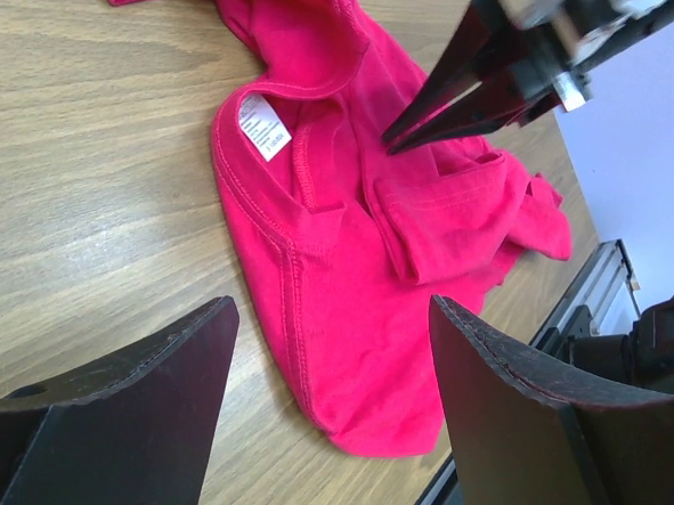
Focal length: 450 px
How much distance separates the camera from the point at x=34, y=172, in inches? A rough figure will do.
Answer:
8 inches
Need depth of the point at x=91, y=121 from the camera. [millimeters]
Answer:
211 millimeters
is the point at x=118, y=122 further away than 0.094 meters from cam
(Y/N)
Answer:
Y
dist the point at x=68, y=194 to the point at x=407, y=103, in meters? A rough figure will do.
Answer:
0.26 meters
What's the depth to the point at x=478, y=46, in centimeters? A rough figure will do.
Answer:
23 centimeters
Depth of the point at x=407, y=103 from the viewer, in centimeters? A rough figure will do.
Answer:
36 centimeters
